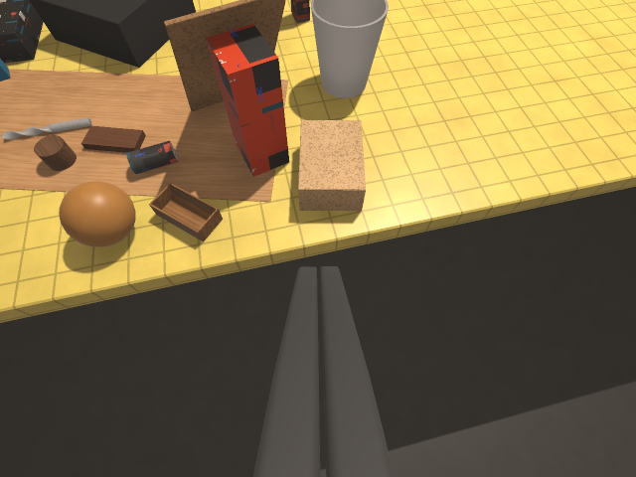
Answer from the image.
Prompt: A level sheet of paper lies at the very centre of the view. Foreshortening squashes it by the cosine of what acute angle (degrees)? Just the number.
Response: 28

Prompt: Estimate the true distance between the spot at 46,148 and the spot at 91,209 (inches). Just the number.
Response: 6.0

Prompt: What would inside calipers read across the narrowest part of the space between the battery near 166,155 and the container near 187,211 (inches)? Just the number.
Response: 1.5

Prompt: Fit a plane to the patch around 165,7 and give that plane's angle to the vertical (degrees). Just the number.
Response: 0

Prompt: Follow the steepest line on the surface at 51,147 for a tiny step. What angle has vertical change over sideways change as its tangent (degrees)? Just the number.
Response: 0

